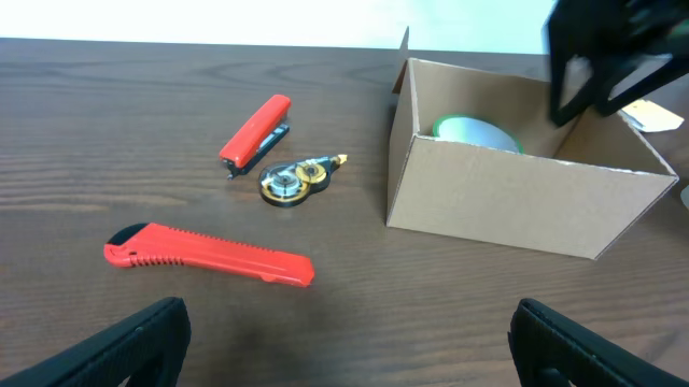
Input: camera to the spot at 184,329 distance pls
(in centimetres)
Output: That's 9.5 cm.
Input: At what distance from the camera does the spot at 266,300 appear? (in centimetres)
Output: I'd say 24.5 cm.
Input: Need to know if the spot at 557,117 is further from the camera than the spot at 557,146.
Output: no
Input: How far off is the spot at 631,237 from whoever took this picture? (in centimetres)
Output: Maybe 33.7 cm.
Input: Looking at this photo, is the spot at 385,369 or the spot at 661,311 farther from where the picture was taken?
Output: It would be the spot at 661,311.
